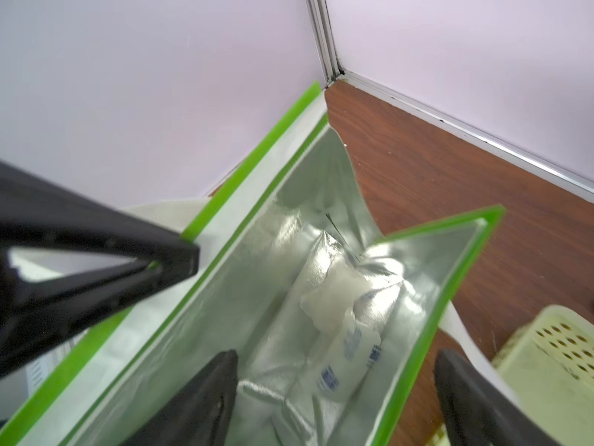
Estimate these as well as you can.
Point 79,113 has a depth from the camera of 432 millimeters.
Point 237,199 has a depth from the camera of 133 millimeters.
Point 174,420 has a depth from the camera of 68 millimeters.
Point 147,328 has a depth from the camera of 123 millimeters.
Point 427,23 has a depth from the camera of 383 millimeters.
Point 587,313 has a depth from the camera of 273 millimeters.
